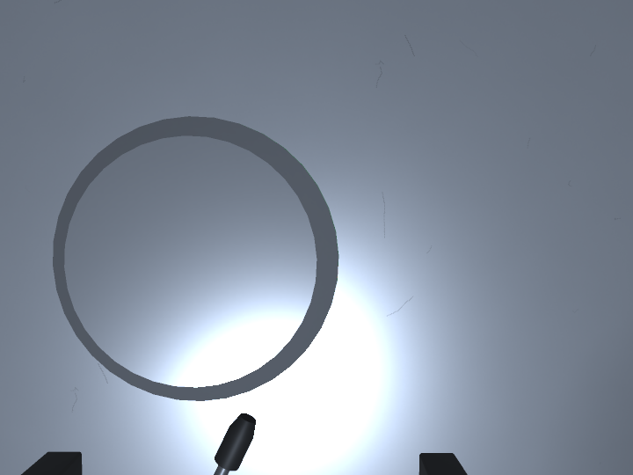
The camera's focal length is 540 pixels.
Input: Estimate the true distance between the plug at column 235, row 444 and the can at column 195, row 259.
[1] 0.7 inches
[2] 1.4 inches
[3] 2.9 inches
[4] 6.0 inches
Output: [4] 6.0 inches
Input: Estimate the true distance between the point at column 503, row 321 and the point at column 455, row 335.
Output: 0.8 inches
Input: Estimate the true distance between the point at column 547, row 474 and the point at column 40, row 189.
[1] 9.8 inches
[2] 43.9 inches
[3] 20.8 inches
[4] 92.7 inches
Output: [1] 9.8 inches
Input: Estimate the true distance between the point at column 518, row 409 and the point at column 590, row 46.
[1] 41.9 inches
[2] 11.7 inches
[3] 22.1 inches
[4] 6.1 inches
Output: [4] 6.1 inches
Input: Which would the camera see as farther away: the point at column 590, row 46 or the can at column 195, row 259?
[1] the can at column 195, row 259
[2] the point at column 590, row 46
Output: [2] the point at column 590, row 46
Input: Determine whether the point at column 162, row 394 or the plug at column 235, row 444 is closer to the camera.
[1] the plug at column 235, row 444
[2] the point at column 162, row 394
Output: [2] the point at column 162, row 394
